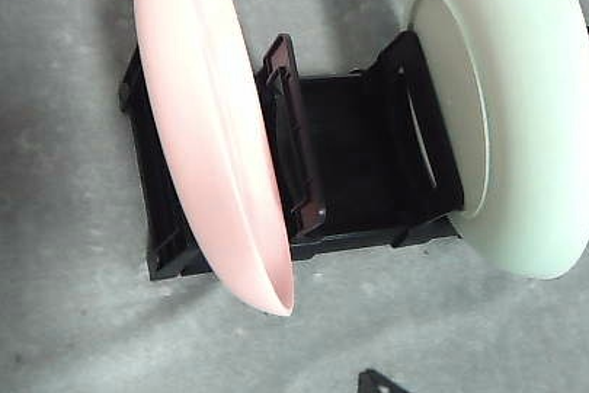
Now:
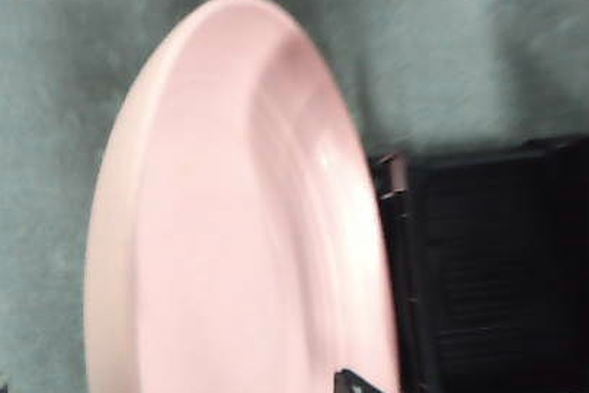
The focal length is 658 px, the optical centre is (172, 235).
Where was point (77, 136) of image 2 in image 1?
[37, 52]
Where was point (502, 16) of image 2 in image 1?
out of view
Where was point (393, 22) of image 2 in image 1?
out of view
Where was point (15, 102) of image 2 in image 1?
out of view
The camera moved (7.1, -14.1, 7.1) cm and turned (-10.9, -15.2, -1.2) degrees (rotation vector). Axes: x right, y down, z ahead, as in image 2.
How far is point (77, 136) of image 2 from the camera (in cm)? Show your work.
Match in image 1: (37, 52)
Lens distortion: small
Without the rotation = (37, 52) rotated by (10.9, 15.2, 1.2) degrees = (216, -89)
Parallax in y = -89 - 136 = -225 px
Pixels from centre = -89 - 235 = -324 px
Depth = (focal length * move down - pixels from centre * move ahead) / parallax = (658 * (-14.1) - (-324) * 7.1) / (-225) = (-9277.8 - (-2300.4)) / (-225) = -6977.4 / (-225) = 31.0 cm
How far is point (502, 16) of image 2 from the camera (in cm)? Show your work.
Match in image 1: out of view, so can't triangulate
Depth by eye ≈ 30.9 cm
